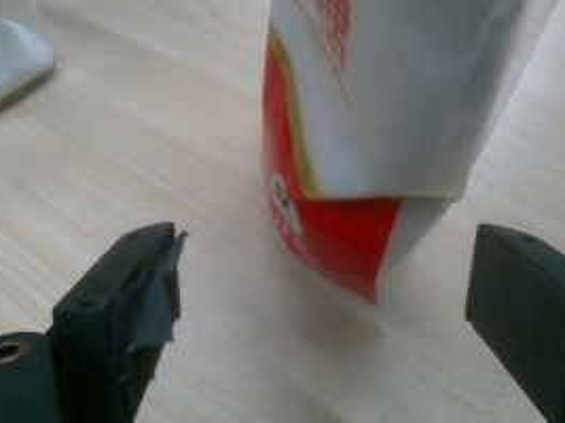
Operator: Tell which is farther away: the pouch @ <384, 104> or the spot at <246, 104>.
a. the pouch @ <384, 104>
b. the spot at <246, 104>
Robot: b. the spot at <246, 104>
